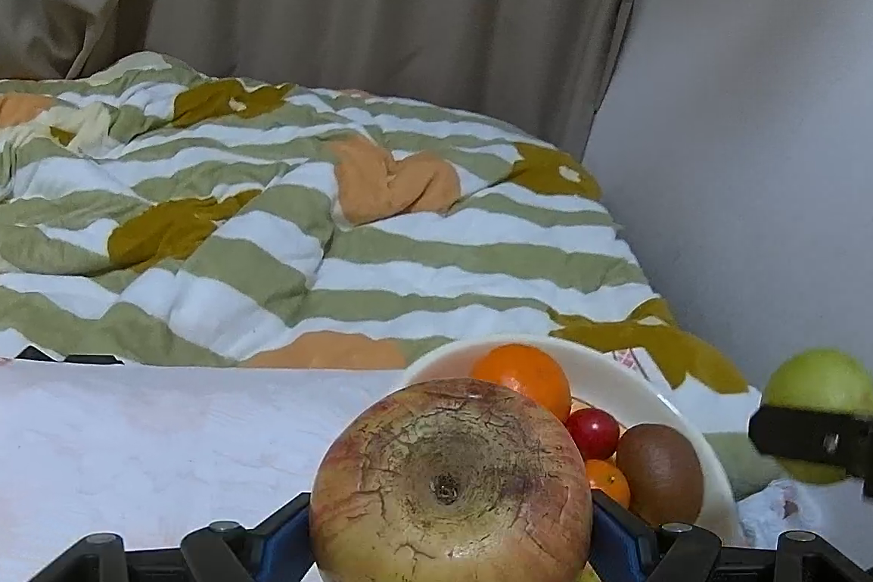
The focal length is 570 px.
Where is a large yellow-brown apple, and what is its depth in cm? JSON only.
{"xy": [451, 503], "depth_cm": 11.6}
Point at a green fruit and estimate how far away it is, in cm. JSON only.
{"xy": [821, 377], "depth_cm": 16.8}
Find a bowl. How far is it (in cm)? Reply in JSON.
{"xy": [602, 381], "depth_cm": 33.9}
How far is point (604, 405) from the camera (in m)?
0.34
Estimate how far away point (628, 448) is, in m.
0.29
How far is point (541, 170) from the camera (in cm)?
99.0
